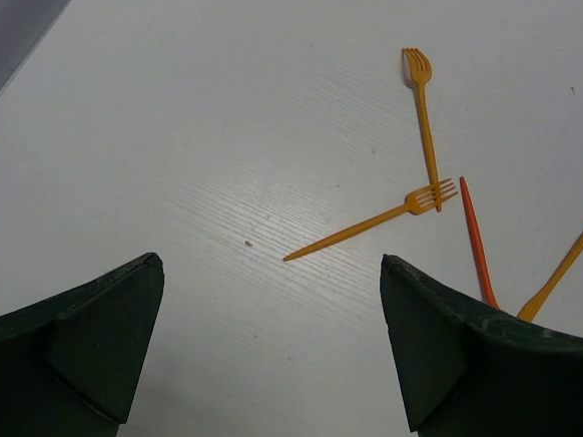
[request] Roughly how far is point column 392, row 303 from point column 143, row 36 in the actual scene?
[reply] 356 mm
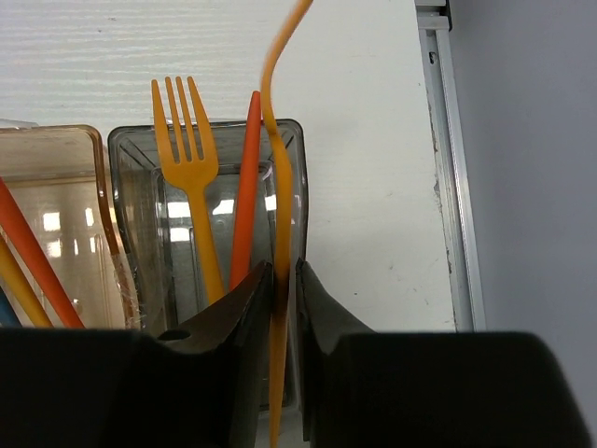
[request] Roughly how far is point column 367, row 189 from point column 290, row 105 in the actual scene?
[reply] 71 mm
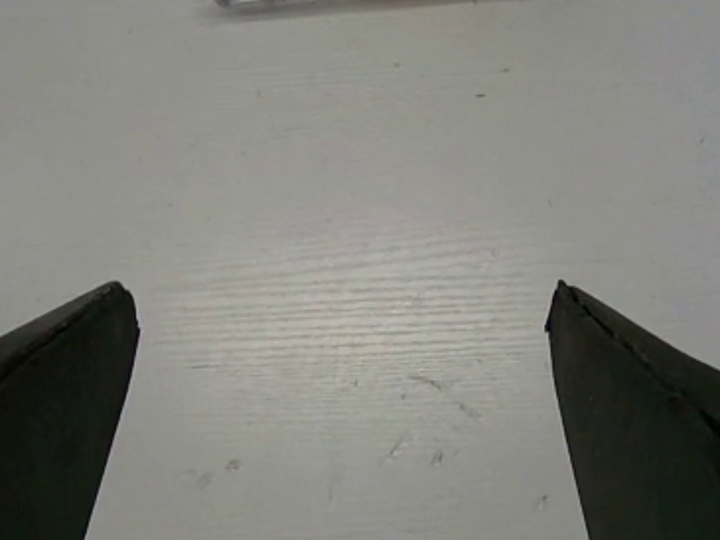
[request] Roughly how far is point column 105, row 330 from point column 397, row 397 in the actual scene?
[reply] 262 mm
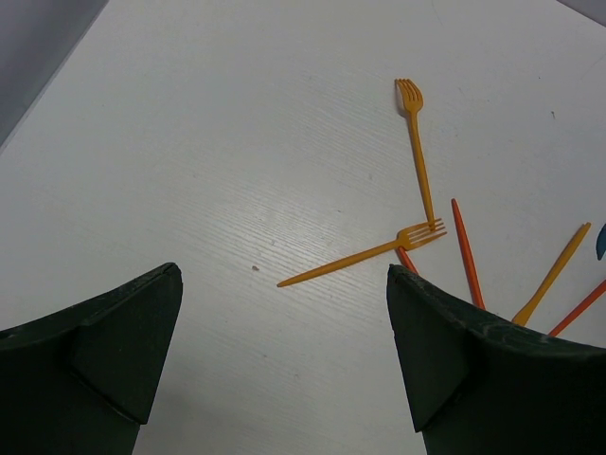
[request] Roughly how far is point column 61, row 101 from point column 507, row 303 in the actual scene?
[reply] 488 mm
